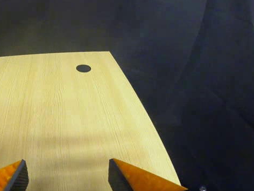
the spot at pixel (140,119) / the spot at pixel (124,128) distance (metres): 0.061
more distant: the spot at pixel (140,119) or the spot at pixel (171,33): spot at pixel (171,33)
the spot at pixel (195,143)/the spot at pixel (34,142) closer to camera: spot at pixel (34,142)
